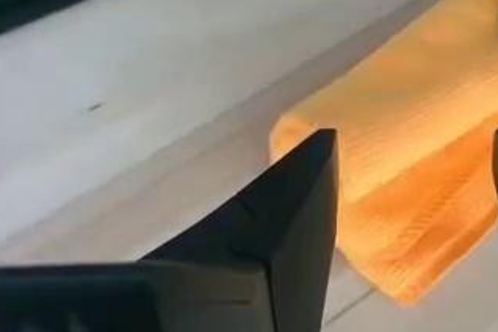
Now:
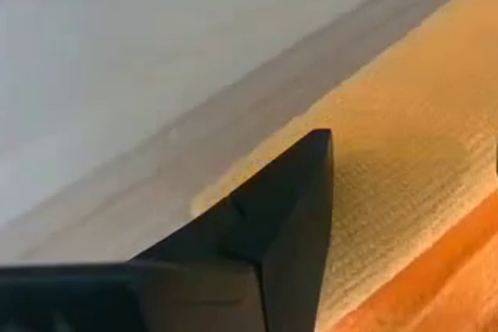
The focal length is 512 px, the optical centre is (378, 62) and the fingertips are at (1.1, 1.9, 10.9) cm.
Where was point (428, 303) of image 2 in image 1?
[432, 213]
